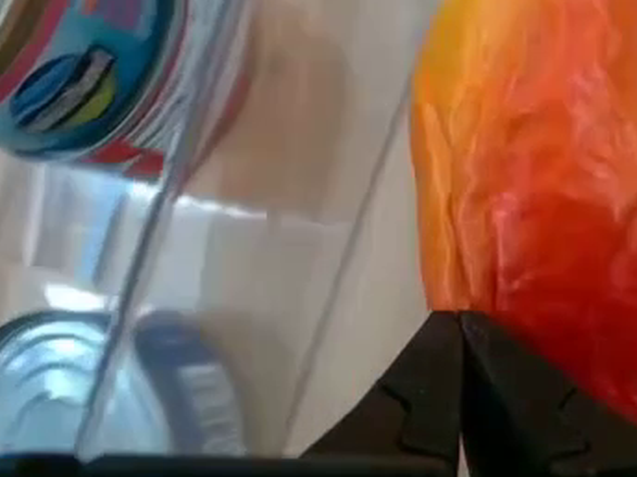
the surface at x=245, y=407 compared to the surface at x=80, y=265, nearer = surface at x=245, y=407
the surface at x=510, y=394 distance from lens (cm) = 7.0
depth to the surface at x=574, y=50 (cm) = 10.7
